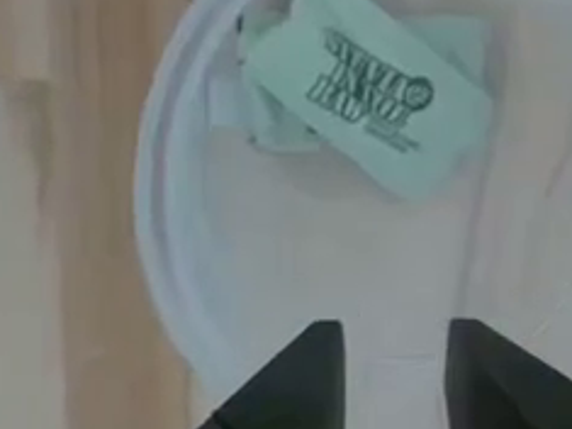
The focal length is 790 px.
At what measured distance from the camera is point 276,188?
0.695 feet

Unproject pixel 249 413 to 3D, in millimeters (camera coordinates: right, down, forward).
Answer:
(-3, 19, 76)

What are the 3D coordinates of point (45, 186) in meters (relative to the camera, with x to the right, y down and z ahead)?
(-0.061, -0.007, 0.204)

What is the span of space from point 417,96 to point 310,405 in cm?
13.9

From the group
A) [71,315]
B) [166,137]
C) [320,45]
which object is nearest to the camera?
[166,137]

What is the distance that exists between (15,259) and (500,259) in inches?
5.29

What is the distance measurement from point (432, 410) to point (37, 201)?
13.3 cm

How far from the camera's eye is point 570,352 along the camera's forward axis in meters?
0.24

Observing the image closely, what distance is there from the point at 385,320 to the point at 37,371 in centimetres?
9.9

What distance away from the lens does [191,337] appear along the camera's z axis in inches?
5.00

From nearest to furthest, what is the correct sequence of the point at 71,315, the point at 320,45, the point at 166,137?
the point at 166,137, the point at 320,45, the point at 71,315

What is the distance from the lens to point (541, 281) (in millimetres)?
233

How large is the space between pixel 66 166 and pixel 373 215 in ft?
0.27

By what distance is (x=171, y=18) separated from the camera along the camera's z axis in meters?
0.19

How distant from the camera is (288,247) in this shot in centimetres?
21.8

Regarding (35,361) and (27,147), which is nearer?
(27,147)

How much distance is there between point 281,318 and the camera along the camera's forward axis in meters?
0.23

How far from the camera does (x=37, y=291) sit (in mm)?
214

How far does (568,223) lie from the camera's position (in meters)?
0.23

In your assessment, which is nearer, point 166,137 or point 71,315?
point 166,137

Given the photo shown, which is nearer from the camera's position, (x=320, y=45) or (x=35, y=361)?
(x=320, y=45)

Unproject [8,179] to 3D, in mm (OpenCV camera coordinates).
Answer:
(-69, -9, 202)
